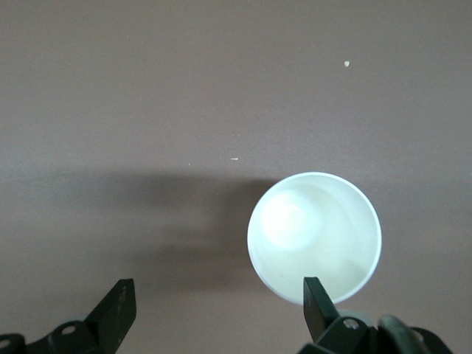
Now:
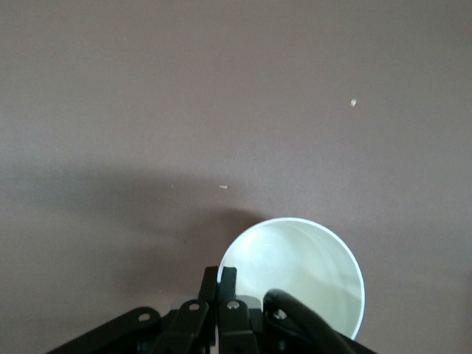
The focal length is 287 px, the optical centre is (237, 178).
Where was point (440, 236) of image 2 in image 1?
[445, 179]
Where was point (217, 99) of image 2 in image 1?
[218, 79]
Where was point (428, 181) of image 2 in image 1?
[428, 128]
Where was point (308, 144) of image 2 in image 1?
[308, 109]
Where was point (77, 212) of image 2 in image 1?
[109, 197]
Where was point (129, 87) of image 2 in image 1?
[138, 80]
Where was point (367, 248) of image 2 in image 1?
[375, 198]
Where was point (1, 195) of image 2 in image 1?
[44, 191]
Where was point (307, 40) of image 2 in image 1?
[295, 11]
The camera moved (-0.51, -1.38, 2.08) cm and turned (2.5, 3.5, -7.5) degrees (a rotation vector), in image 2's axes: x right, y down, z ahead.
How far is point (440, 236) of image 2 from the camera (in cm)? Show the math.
Same point in image 1: (445, 179)
Lens distortion: small
Corrected for the turn = (445, 179) rotated by (-2.5, -3.5, 7.5) degrees = (417, 216)
Shift in x = 417 − 440 = -23 px
Pixels from centre = 417 − 237 = 180 px
Depth = (focal length × move right − pixels from centre × move ahead) / shift = (287 × (-0.51) − 180 × 2.08) / (-23) = (-146.37 − 374.4) / (-23) = -520.77 / (-23) = 22.6 cm
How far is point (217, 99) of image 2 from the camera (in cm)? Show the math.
Same point in image 1: (218, 79)
Lens distortion: small
Corrected for the turn = (218, 79) rotated by (-2.5, -3.5, 7.5) degrees = (213, 90)
Shift in y = 90 − 99 = -9 px, too small to triangulate
Depth ≈ 22.6 cm
